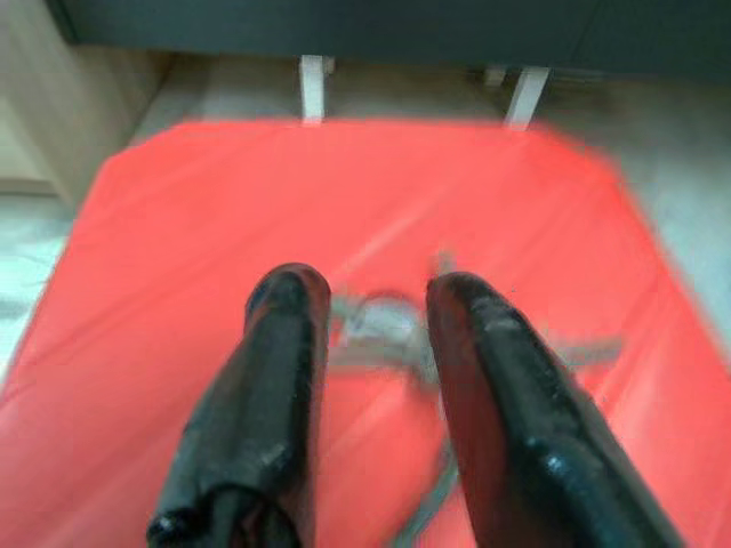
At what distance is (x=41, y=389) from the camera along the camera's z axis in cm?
15.4

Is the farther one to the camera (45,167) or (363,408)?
(45,167)

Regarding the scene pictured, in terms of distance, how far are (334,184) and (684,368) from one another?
0.162 meters

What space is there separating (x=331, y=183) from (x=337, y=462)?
12.7 cm

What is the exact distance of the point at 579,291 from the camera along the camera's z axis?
0.618 feet

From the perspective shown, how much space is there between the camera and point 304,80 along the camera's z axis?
33.94 inches

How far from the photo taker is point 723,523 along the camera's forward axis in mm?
138

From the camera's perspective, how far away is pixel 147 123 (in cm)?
92.7

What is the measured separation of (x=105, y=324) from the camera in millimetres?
170

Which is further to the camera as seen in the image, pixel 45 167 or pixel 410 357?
pixel 45 167

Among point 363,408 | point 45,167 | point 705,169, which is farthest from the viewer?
point 705,169

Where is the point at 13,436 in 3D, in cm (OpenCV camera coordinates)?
(-11.2, 5.3, 14.4)

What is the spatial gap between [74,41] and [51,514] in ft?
2.654

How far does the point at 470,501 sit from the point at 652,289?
0.525ft

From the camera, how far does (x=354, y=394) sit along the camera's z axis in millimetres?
158

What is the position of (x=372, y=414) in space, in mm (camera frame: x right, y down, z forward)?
(3, 49, 154)

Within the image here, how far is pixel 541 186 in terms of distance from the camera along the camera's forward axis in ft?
0.739

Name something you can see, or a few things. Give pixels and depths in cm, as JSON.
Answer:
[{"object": "keys", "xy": [382, 331], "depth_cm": 17.1}]
